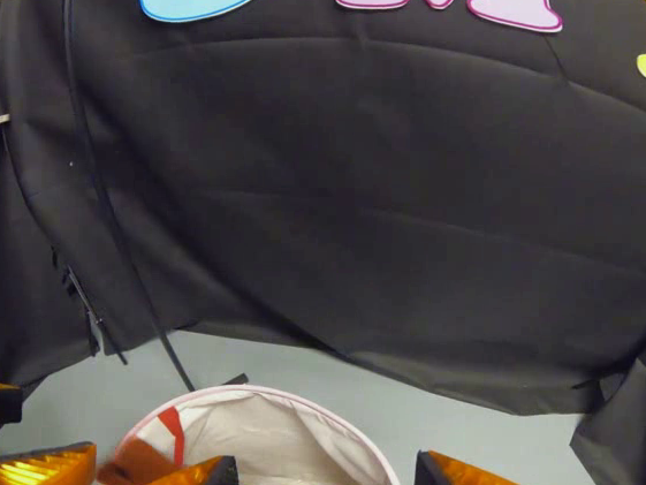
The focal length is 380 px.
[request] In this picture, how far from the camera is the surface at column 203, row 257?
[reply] 96.0 centimetres
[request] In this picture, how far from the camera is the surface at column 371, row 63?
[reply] 53.8 centimetres
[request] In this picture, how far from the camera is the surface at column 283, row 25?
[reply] 52.9 centimetres
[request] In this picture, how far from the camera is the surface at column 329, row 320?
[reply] 97.6 centimetres
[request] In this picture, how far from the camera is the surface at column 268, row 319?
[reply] 112.2 centimetres
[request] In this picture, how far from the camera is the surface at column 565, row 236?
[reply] 61.4 centimetres
